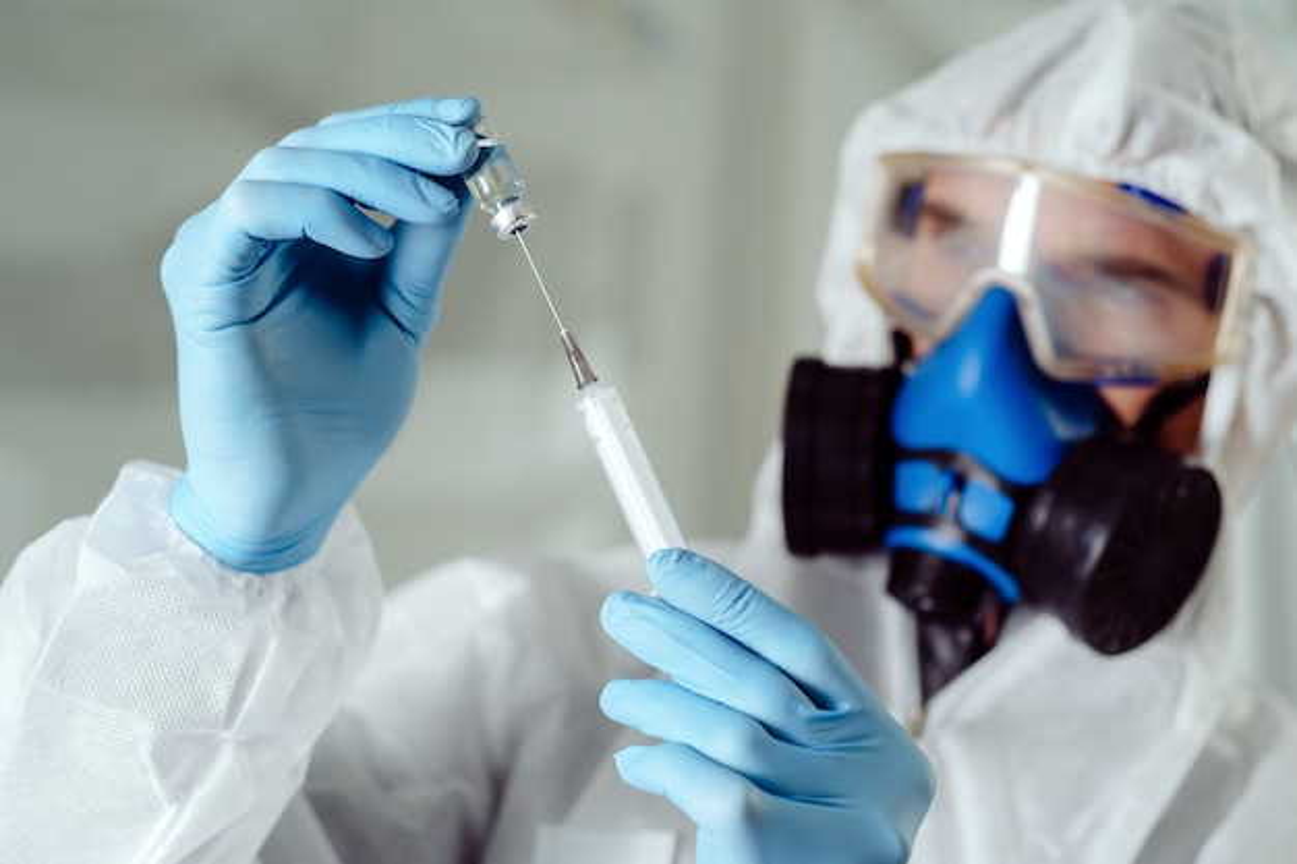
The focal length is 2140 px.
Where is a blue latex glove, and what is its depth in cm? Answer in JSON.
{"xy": [311, 322], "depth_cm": 75.8}
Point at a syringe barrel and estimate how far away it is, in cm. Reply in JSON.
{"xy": [628, 469], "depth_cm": 69.8}
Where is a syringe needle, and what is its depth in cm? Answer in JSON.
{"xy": [564, 332], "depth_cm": 71.3}
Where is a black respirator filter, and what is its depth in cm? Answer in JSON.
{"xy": [838, 456], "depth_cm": 93.6}
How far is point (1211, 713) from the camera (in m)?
0.922
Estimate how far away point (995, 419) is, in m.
0.923
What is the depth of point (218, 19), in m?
0.970
